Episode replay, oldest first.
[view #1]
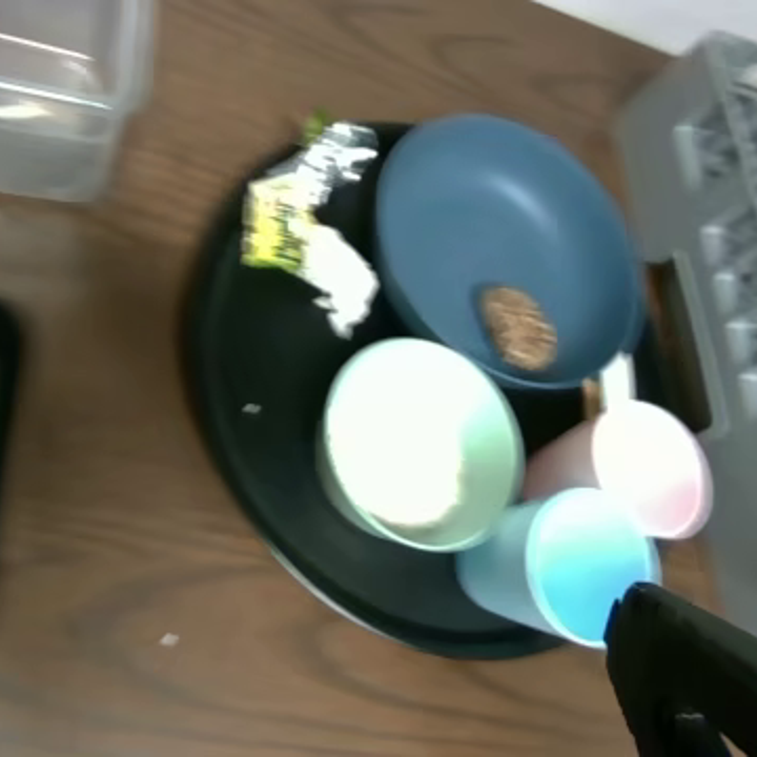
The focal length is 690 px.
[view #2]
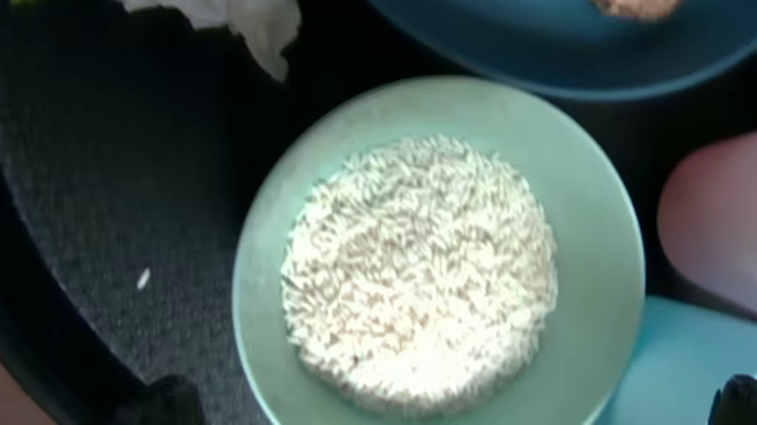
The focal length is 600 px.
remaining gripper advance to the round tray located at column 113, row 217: 90 mm.
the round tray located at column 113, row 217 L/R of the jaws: Left.
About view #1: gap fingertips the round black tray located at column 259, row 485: 285 mm.
